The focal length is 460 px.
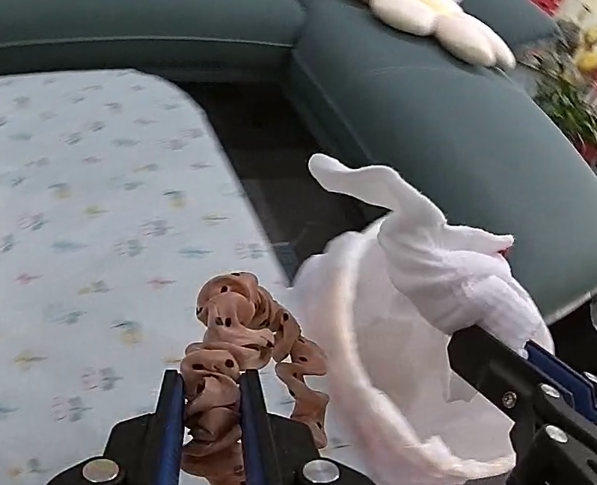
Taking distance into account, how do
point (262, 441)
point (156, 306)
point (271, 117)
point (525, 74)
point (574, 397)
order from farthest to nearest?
point (525, 74) → point (271, 117) → point (156, 306) → point (574, 397) → point (262, 441)

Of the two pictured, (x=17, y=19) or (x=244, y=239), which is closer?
(x=244, y=239)

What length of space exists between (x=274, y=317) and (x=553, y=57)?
197.1 cm

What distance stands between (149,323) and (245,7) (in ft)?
2.656

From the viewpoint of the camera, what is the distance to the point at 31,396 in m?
0.232

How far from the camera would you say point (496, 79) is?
1040mm

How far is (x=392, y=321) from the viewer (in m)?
0.519

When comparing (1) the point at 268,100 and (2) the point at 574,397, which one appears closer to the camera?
(2) the point at 574,397

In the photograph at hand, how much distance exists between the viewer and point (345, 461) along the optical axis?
0.286m

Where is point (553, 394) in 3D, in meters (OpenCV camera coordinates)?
(0.077, 0.043, 0.116)

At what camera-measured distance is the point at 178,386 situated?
104 millimetres

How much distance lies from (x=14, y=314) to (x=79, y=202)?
114 millimetres

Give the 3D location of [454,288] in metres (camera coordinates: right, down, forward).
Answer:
(0.053, 0.015, 0.150)

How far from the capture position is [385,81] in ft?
2.730

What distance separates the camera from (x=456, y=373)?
158 millimetres

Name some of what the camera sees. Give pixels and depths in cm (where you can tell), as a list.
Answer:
- teal sofa (135, 2): 75.5 cm
- tan dotted scrunchie (247, 331): 12.8 cm
- glove (434, 256): 15.2 cm
- white-lined trash bin (366, 376)
- floral tablecloth (60, 196): 33.3 cm

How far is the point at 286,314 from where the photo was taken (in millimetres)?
156

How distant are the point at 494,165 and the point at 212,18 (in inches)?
24.04
